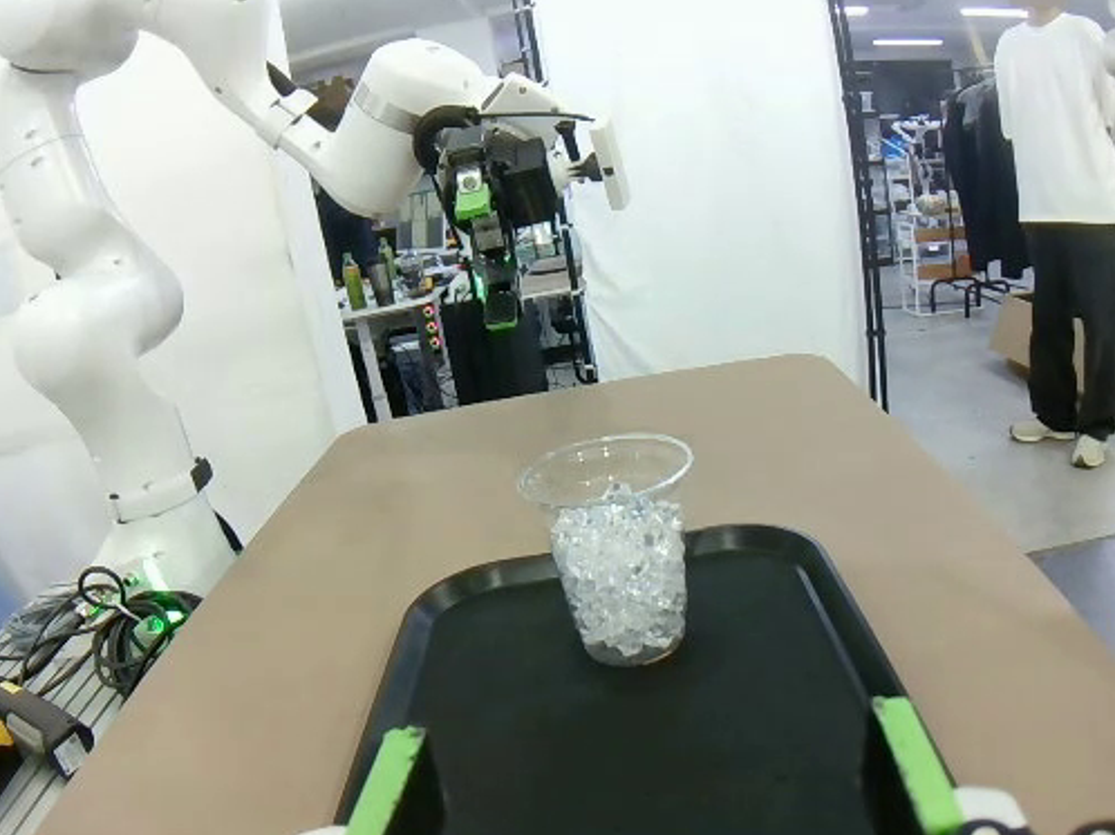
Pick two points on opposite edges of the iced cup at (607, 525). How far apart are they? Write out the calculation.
Actual size ~ 12.7 cm
Endpoints: (607, 437), (607, 663)
Apparent size = 663 - 437 = 226 px
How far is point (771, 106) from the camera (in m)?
2.296
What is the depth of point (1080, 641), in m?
0.368
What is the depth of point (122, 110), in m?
1.618
